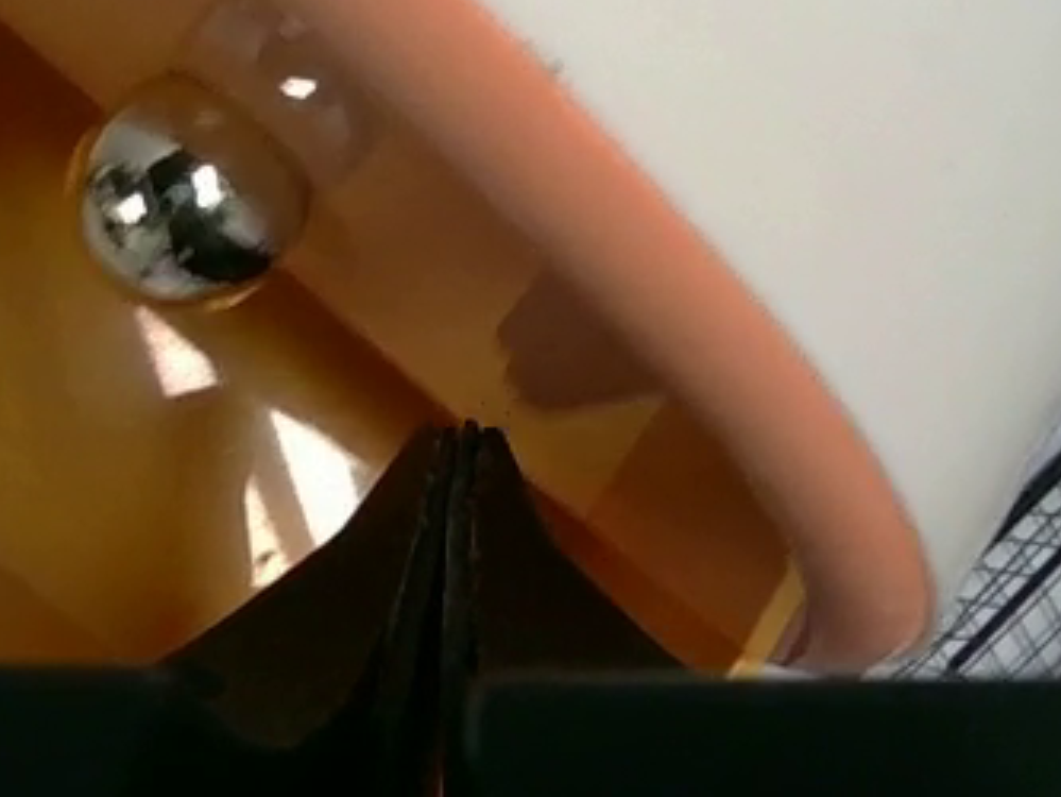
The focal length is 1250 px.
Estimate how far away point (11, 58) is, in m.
0.22
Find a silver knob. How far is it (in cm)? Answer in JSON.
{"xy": [195, 202], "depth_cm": 11.6}
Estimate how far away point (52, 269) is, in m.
0.21
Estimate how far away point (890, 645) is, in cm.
11.8
